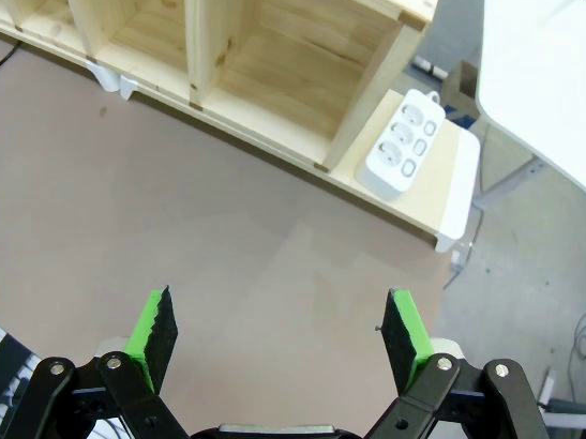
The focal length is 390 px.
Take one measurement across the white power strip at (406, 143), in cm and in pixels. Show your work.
True span ~ 7.0 cm
Opposite edges: (384, 129), (426, 156)
Span in the image = sqrt((426 - 384)**2 + (156 - 129)**2) = 50 px
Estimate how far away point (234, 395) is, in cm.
44.8
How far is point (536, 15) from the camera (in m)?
0.915
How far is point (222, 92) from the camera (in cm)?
52.5
